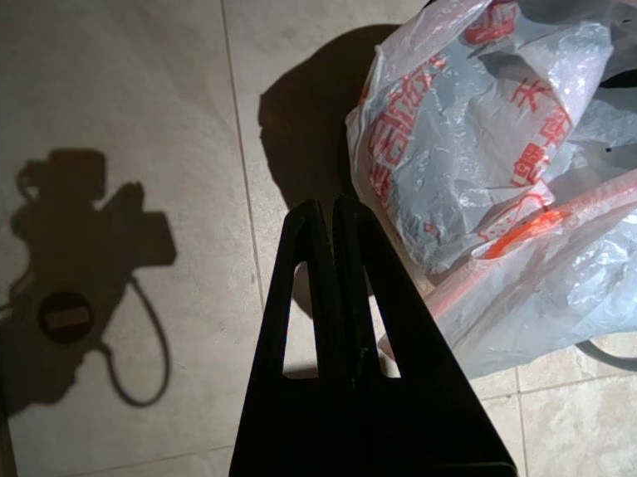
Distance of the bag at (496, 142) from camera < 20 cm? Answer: no
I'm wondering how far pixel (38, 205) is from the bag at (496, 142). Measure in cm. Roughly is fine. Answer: 47 cm
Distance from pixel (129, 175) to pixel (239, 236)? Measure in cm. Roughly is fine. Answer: 14 cm
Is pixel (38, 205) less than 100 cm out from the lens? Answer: yes
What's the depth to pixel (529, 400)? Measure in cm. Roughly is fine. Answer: 70 cm
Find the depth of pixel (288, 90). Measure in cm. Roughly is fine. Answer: 61 cm
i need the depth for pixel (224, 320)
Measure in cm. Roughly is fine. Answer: 61 cm
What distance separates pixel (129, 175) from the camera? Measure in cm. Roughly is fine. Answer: 58 cm
